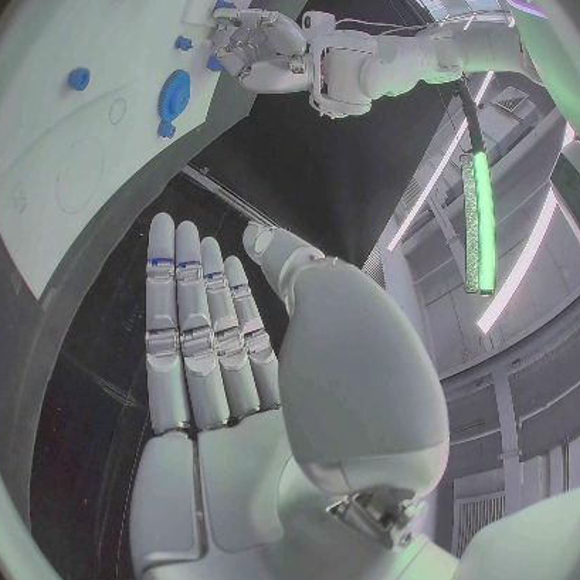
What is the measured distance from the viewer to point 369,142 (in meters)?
1.014

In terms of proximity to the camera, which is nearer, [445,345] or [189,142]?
[189,142]

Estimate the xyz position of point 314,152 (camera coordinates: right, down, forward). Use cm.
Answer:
(13.9, -65.7, 102.7)

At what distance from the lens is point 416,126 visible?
0.961 meters

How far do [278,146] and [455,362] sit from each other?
273.9 cm

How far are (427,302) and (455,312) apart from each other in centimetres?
44.4

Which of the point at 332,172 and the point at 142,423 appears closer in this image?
the point at 142,423

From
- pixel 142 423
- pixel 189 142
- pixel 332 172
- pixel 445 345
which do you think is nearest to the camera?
pixel 189 142

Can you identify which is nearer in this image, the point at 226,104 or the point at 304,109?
the point at 226,104

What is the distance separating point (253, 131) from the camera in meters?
0.922

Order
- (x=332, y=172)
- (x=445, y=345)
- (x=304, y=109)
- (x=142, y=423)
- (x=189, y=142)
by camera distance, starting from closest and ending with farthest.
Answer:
(x=189, y=142) → (x=142, y=423) → (x=304, y=109) → (x=332, y=172) → (x=445, y=345)

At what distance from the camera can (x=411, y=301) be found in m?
2.280

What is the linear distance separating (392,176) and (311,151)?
603mm

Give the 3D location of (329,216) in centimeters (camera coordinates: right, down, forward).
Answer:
(27.0, -40.6, 126.1)

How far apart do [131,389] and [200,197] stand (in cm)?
72.4

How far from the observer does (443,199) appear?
2347 millimetres

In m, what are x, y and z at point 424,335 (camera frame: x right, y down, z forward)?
(1.799, 0.482, 2.152)

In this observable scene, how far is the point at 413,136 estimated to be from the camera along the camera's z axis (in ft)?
3.272

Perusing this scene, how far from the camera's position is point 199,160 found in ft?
3.041

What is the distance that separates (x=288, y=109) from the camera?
0.885 m

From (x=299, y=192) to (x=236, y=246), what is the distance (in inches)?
20.05

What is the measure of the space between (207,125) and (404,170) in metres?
1.321

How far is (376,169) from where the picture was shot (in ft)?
3.652
